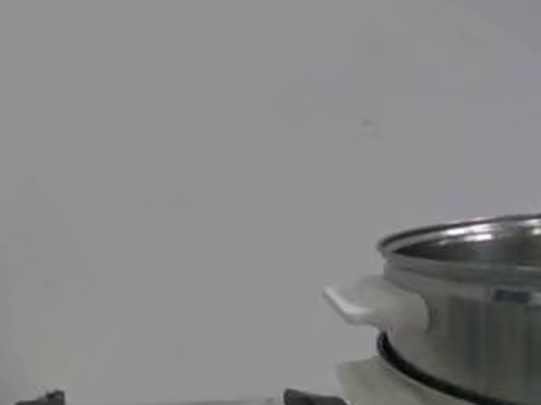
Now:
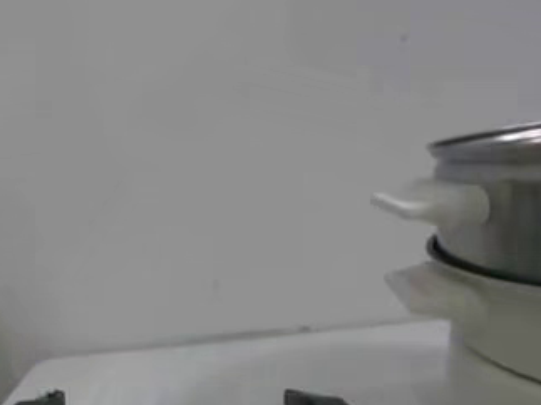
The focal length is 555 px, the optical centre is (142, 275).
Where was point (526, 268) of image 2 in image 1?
[465, 382]
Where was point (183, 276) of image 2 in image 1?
[150, 341]
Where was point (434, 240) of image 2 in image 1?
[383, 336]
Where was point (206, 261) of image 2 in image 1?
[174, 327]
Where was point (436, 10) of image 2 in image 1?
[397, 94]
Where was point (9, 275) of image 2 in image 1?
out of view
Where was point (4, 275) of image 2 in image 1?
out of view
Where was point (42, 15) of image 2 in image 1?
[18, 82]
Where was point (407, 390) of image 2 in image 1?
out of view
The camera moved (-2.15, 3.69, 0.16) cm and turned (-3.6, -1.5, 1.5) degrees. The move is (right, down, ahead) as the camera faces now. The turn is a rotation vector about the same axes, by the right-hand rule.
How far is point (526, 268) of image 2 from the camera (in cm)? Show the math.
In image 1: (465, 382)
Lens distortion: small
Without the rotation = (465, 382) rotated by (3.6, 1.5, -1.5) degrees = (484, 339)
Shift in y = 339 - 268 = 71 px
Pixels from centre = 339 - 275 = 64 px
Depth = (focal length · move down - pixels from centre · move ahead) / shift = (555 · 3.69 - 64 · 0.16) / 71 = (2047.95 - 10.24) / 71 = 2037.71 / 71 = 28.7 cm
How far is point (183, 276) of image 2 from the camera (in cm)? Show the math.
In image 1: (150, 341)
Lens distortion: small
Without the rotation = (150, 341) rotated by (3.6, 1.5, -1.5) degrees = (166, 305)
Shift in y = 305 - 276 = 29 px
Pixels from centre = 305 - 275 = 30 px
Depth = (focal length · move down - pixels from centre · move ahead) / shift = (555 · 3.69 - 30 · 0.16) / 29 = (2047.95 - 4.8) / 29 = 2043.15 / 29 = 70.5 cm
